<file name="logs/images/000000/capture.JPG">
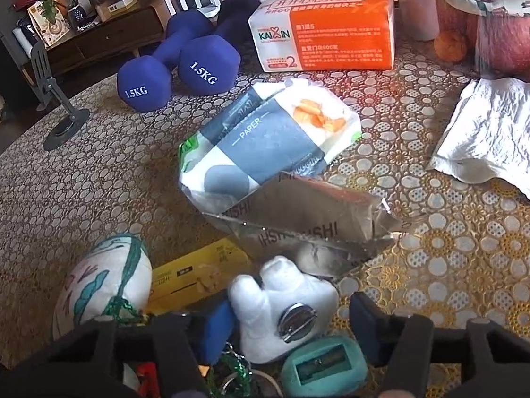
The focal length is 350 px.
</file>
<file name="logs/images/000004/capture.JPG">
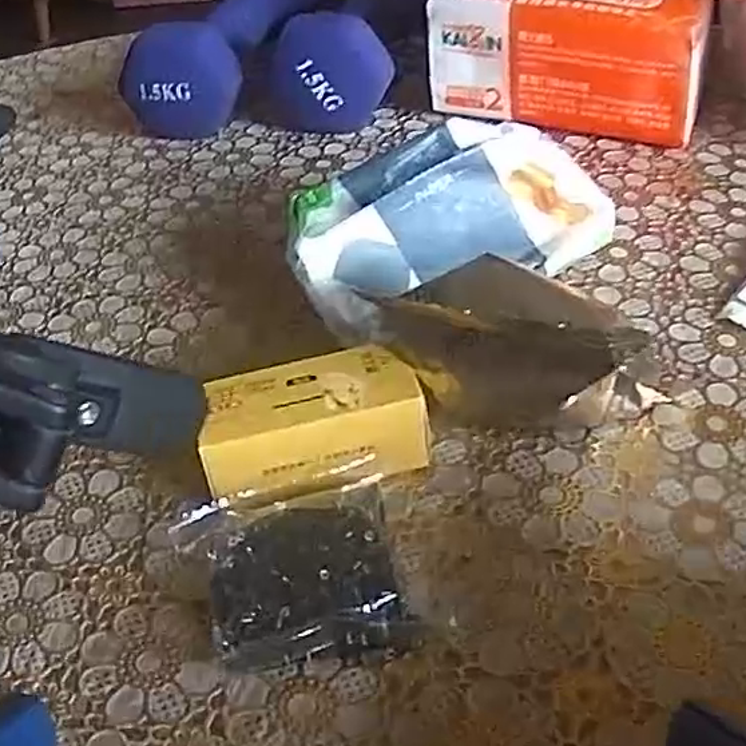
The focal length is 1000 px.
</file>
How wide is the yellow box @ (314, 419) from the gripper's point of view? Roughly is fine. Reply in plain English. Probably around 4 centimetres.
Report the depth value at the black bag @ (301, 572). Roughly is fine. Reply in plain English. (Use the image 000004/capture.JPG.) About 28 centimetres from the camera.
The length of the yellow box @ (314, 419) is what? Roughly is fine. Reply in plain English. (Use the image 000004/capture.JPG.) Probably 7 centimetres.
